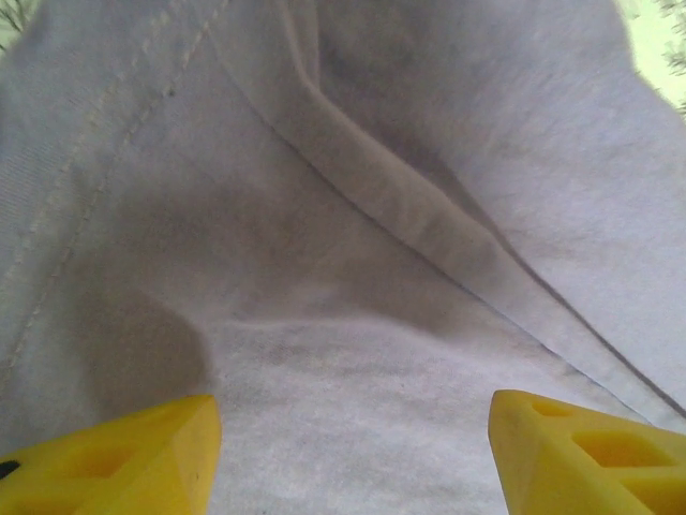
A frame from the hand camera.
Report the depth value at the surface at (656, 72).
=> 0.153 metres.
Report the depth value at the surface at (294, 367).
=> 0.118 metres.
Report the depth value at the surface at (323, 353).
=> 0.121 metres.
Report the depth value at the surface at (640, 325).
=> 0.172 metres.
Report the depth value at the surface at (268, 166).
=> 0.107 metres.
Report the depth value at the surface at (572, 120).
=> 0.142 metres.
